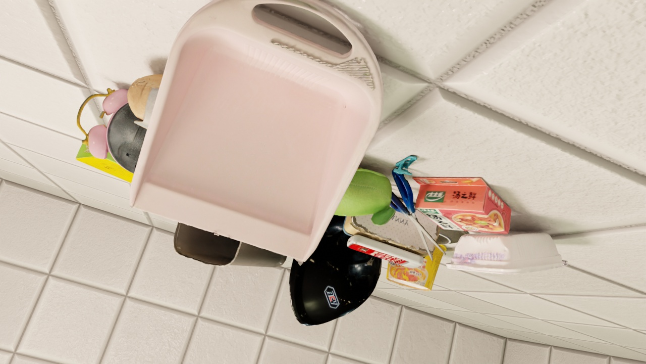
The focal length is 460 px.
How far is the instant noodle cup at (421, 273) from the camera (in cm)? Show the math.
Edges: (386, 272), (446, 249)
True size parallel to the image plane ≈ 15.2 cm
Size in pixels = sqrt((446 - 386)^2 + (272 - 249)^2) = 64 px
Distance = focal length * true size / size in pixels = 460 * 15.2 / 64 = 109.2 cm
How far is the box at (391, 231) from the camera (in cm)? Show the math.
Edges: (355, 216), (436, 240)
True size parallel to the image plane ≈ 15.4 cm
Size in pixels = sqrt((436 - 355)^2 + (240 - 216)^2) = 84 px
Distance = focal length * true size / size in pixels = 460 * 15.4 / 84 = 84.3 cm
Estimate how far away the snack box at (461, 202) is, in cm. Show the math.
Edges: (415, 207), (509, 207)
True size parallel to the image plane ≈ 14.6 cm
Size in pixels = 509 - 415 = 94 px
Distance = focal length * true size / size in pixels = 460 * 14.6 / 94 = 71.4 cm
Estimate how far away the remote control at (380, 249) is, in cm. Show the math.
Edges: (348, 239), (422, 265)
True size parallel to the image plane ≈ 14.2 cm
Size in pixels = sqrt((422 - 348)^2 + (265 - 239)^2) = 78 px
Distance = focal length * true size / size in pixels = 460 * 14.2 / 78 = 83.7 cm
